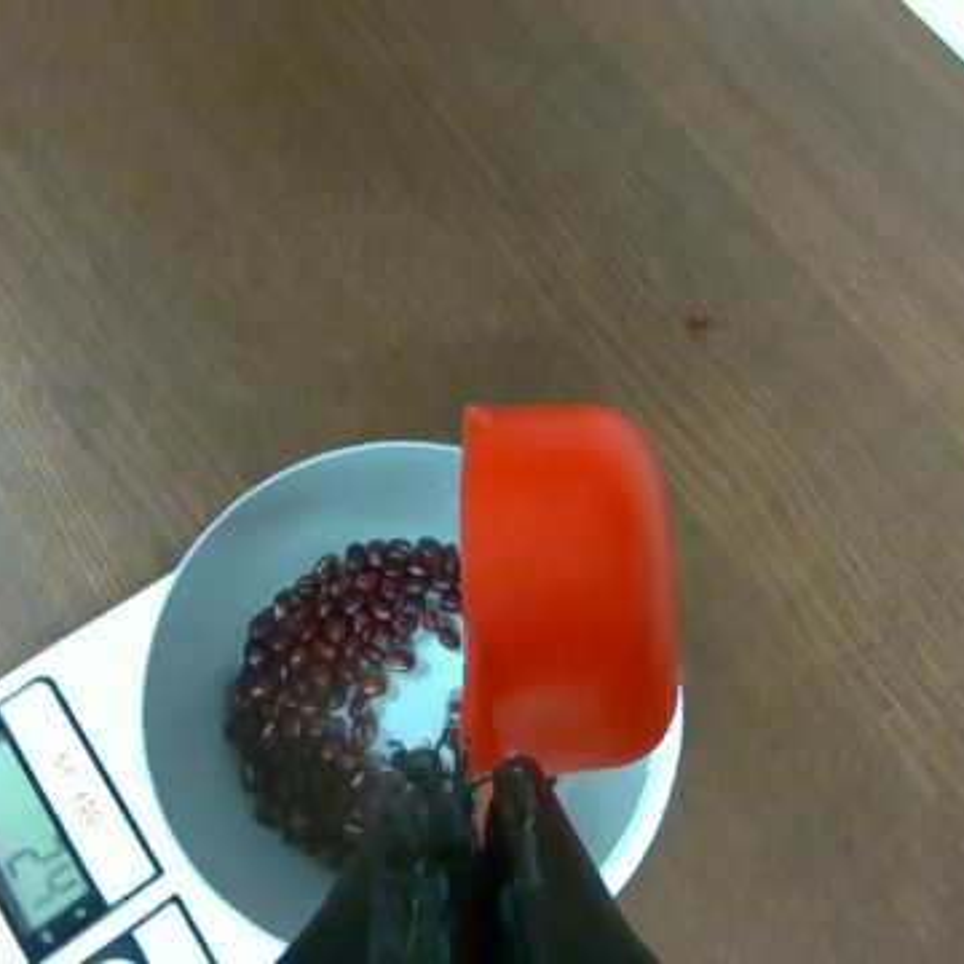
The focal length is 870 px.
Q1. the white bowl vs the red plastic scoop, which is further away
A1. The white bowl

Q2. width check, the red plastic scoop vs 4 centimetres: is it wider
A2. No

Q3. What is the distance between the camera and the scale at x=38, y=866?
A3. 23.8 centimetres

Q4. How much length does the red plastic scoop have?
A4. 4.9 centimetres

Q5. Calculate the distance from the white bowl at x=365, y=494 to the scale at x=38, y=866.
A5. 13.8 centimetres

